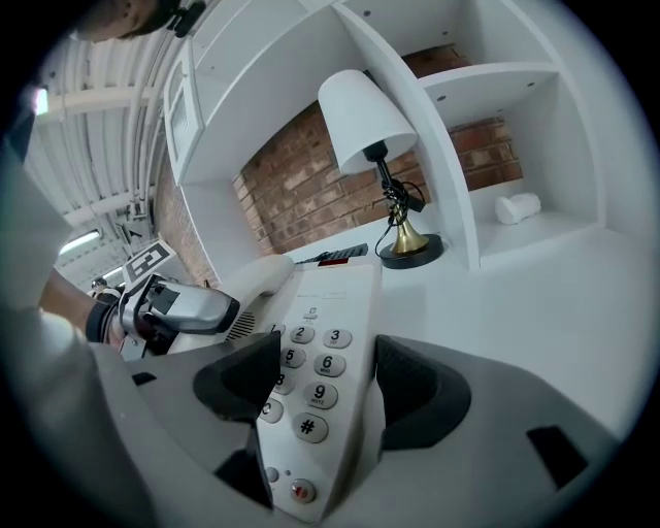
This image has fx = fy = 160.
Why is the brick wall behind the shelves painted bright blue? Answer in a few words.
It isn't blue; the bricks are reddish-brown.
I want to know how far the telephone at (x=330, y=361) is from the camera. Report lengths in cm. Round it. Format: JSON
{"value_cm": 10}
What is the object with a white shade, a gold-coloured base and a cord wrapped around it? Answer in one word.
Lamp
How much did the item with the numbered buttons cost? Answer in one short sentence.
I can't tell its price from the photo.
